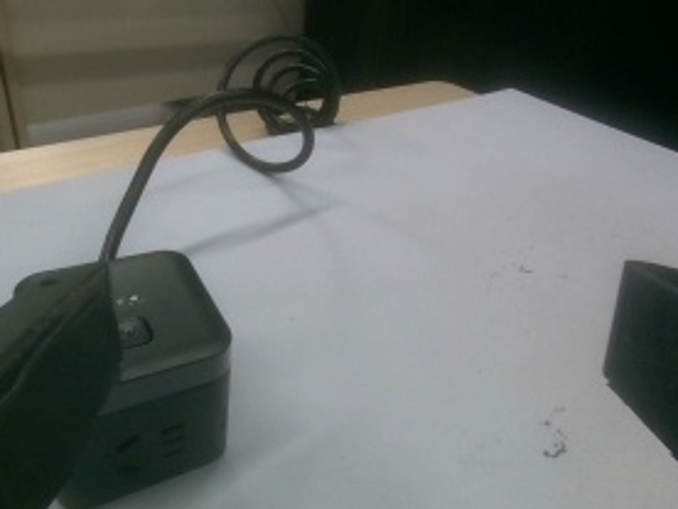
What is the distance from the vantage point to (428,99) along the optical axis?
626mm

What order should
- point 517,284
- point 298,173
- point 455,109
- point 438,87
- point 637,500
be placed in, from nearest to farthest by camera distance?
1. point 637,500
2. point 517,284
3. point 298,173
4. point 455,109
5. point 438,87

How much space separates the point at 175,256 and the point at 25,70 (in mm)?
1348

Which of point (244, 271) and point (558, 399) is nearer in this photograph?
point (558, 399)

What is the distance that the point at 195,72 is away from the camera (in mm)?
1567

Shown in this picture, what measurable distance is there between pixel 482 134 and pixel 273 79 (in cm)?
20.1

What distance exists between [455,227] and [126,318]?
9.70 inches

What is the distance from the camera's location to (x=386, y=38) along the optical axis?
4.636 ft

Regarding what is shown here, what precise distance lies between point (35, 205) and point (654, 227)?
424 mm

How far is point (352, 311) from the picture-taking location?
27.5 centimetres

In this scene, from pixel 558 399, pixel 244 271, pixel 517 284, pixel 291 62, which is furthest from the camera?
pixel 291 62

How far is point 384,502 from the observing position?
193mm

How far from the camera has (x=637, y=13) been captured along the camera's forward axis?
808mm

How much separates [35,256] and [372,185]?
0.739ft

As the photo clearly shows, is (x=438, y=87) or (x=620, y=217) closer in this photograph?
(x=620, y=217)

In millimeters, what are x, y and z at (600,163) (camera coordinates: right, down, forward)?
(235, -82, 493)

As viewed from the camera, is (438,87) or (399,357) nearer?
(399,357)

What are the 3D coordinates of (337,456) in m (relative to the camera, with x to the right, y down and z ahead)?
(-0.001, 0.077, 0.206)

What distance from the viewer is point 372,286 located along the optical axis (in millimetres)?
296

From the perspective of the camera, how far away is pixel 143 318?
16.7cm

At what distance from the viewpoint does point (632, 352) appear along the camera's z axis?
0.273 ft

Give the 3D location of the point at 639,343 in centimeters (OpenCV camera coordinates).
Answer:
(4.4, 1.3, 8.1)

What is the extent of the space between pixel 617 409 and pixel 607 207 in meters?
0.217
